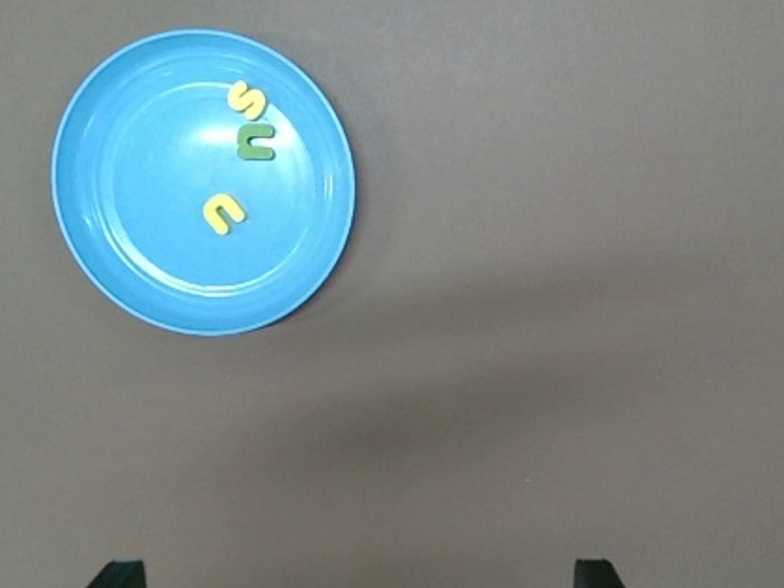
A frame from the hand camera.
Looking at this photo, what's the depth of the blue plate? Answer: The depth is 19.1in.
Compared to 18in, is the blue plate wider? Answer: No.
